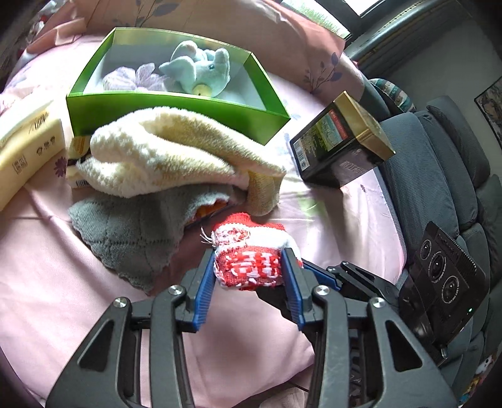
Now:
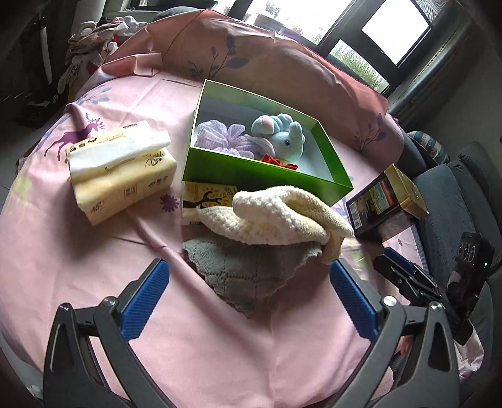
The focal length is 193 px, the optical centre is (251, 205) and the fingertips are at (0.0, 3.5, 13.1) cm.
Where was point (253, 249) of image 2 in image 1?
[136, 203]
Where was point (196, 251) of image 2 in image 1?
[79, 215]
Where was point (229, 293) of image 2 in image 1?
[118, 264]
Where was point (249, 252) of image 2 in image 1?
[131, 208]
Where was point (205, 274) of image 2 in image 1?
[90, 243]
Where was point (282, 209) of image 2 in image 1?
[135, 137]
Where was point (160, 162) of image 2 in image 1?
[43, 123]
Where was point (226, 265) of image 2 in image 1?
[108, 228]
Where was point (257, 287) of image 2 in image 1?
[146, 255]
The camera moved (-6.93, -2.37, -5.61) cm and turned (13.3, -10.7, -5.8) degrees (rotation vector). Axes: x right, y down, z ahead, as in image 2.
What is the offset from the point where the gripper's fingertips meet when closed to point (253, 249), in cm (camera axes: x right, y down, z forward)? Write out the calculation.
Same point in image 1: (136, 203)
Lens distortion: too large to triangulate
Depth: about 20.3 cm
Right of the camera = (x - centre x) * depth / focal length = (253 - 251) * 20.3 / 193 = 0.2 cm
Down from the camera = (y - centre y) * depth / focal length = (249 - 205) * 20.3 / 193 = 4.6 cm
Offset = (right, down, depth) - fingertips = (0.2, 4.6, 20.3) - (0.0, 3.5, 13.1) = (0.2, 1.1, 7.2) cm
Between the fingers? no
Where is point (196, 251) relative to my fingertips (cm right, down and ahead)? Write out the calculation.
Same point in image 1: (79, 215)
Lens distortion: too large to triangulate
Depth: about 19.4 cm
Right of the camera: about -5.8 cm
Down from the camera: about 4.9 cm
Offset = (right, down, depth) - fingertips = (-5.8, 4.9, 19.4) - (0.0, 3.5, 13.1) = (-5.8, 1.4, 6.3) cm
Between the fingers? no
